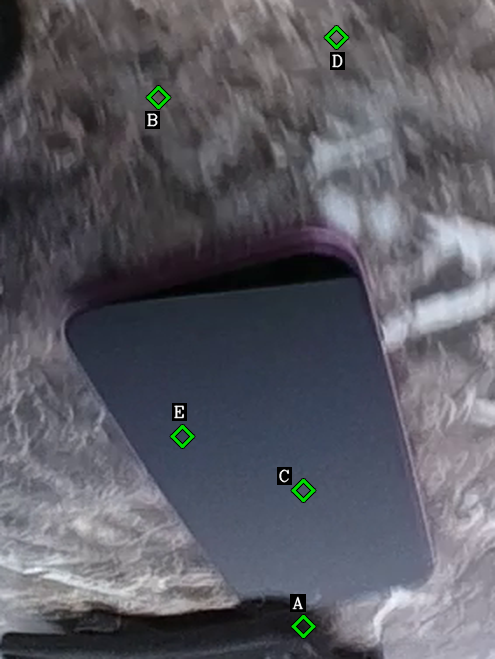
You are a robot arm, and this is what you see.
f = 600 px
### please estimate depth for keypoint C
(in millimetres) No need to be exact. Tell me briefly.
167 mm from the camera.

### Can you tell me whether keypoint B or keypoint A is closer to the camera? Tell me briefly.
Keypoint B is closest.

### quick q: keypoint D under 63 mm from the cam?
no

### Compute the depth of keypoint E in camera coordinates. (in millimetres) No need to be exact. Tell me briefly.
It's roughly 154 mm from the lens.

